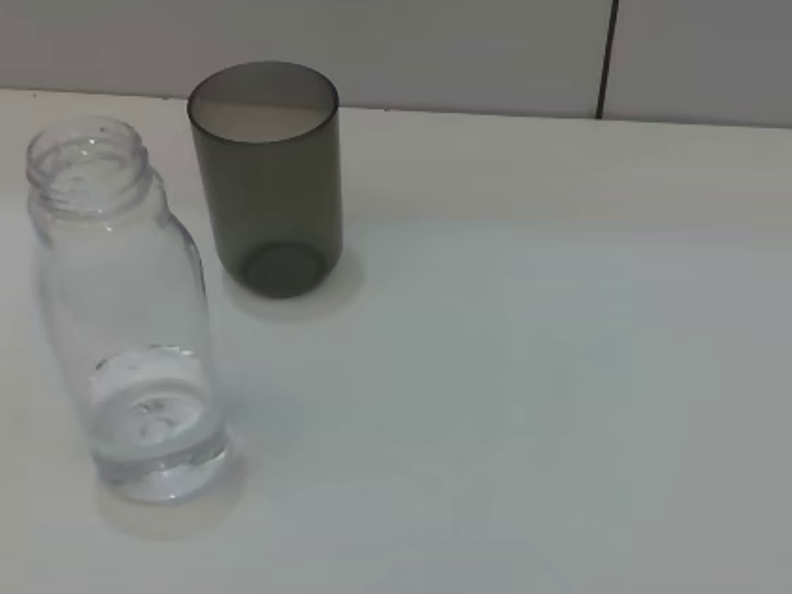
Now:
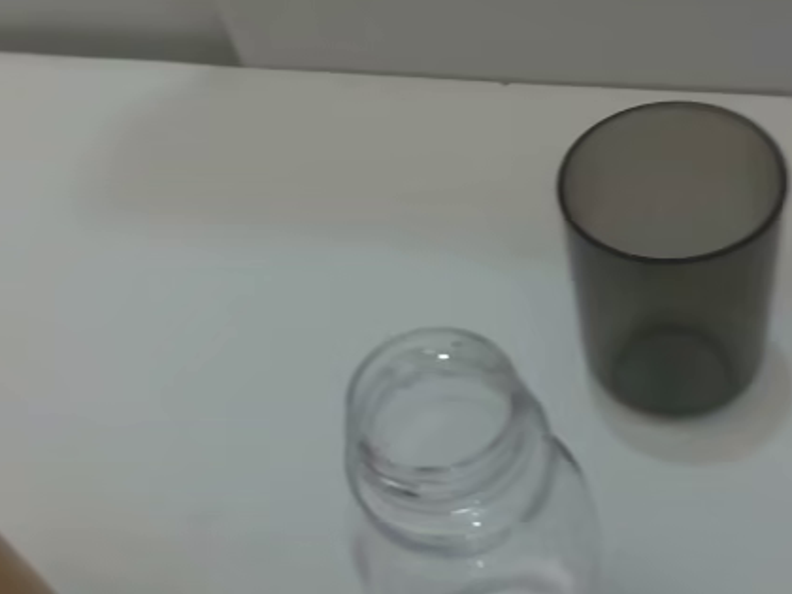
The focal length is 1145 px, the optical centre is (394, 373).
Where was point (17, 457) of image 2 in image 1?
out of view
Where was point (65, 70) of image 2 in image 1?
out of view
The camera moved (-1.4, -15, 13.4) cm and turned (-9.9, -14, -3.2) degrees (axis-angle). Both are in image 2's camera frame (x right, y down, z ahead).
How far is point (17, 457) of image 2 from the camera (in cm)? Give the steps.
In image 1: out of view, so can't triangulate
Estimated depth: about 45.5 cm
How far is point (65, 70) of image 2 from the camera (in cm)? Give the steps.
In image 1: out of view, so can't triangulate
Estimated depth: about 59.6 cm
